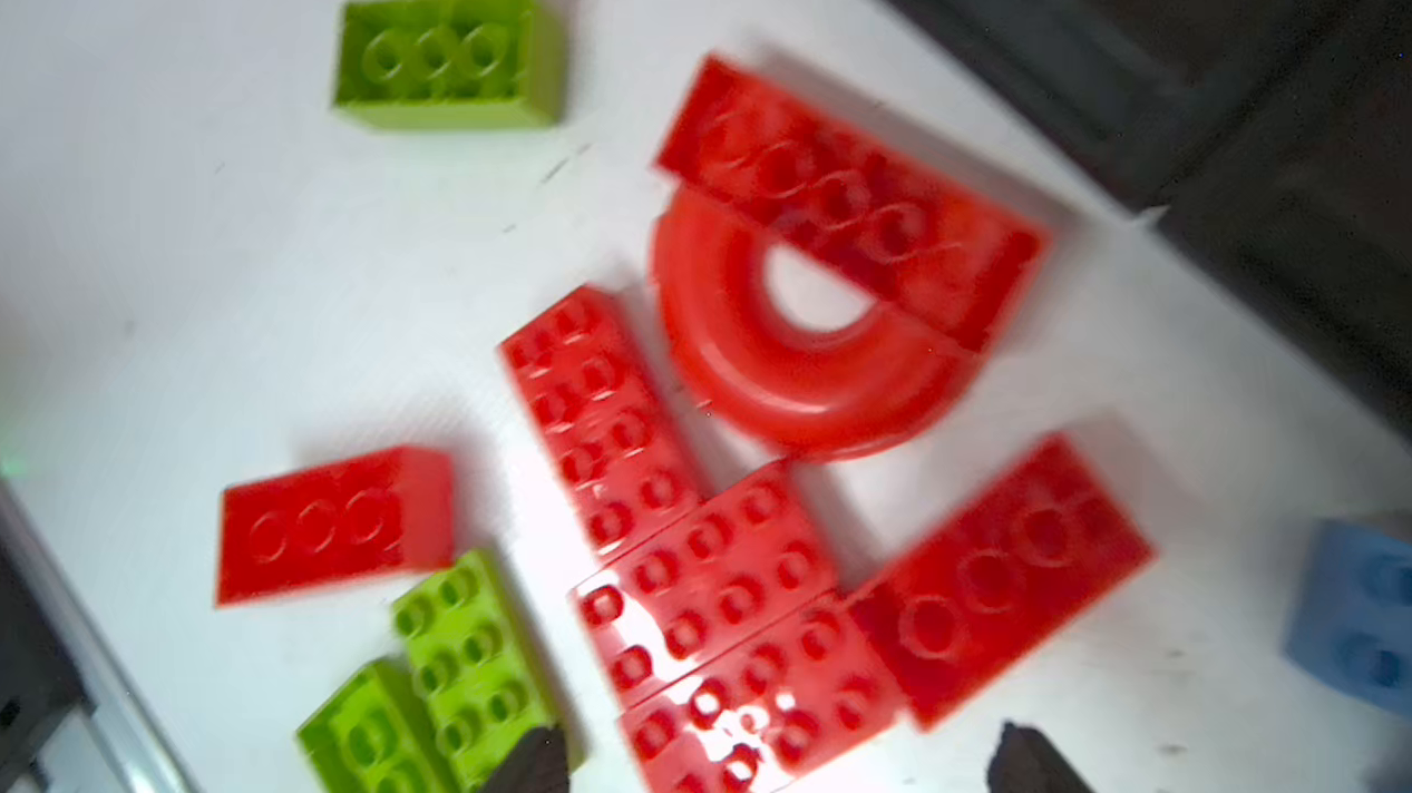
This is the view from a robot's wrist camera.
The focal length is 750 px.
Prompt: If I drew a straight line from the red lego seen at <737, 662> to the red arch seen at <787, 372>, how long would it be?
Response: 6.7 cm.

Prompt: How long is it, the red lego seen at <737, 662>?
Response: 6.4 cm.

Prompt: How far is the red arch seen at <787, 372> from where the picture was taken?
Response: 19.2 cm.

